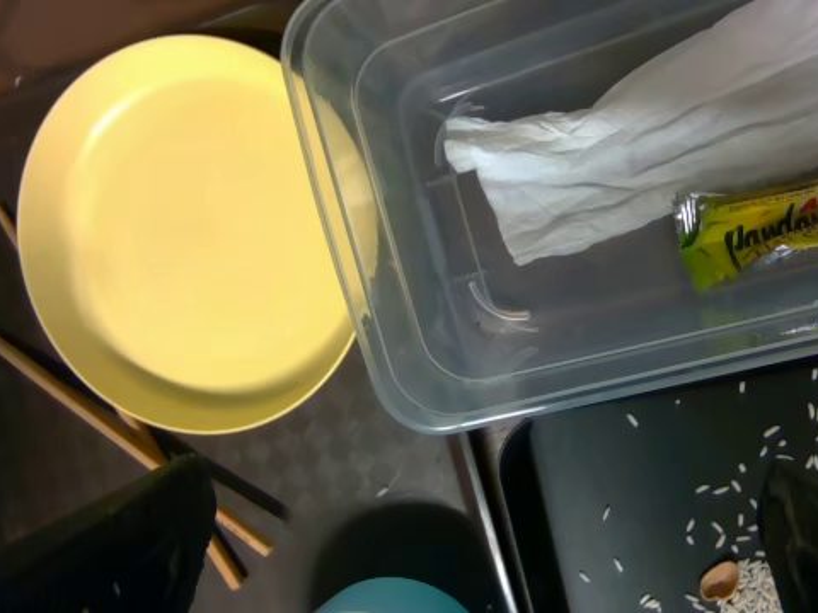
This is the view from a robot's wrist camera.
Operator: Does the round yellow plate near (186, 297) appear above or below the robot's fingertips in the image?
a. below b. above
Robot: b. above
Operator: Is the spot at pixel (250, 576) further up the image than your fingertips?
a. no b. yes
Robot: a. no
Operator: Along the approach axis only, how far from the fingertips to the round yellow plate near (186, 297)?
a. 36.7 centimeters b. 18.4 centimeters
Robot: b. 18.4 centimeters
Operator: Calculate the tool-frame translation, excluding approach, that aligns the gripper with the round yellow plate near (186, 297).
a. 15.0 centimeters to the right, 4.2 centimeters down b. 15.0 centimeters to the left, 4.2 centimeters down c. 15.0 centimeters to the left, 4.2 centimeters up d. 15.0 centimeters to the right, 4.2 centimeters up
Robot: b. 15.0 centimeters to the left, 4.2 centimeters down
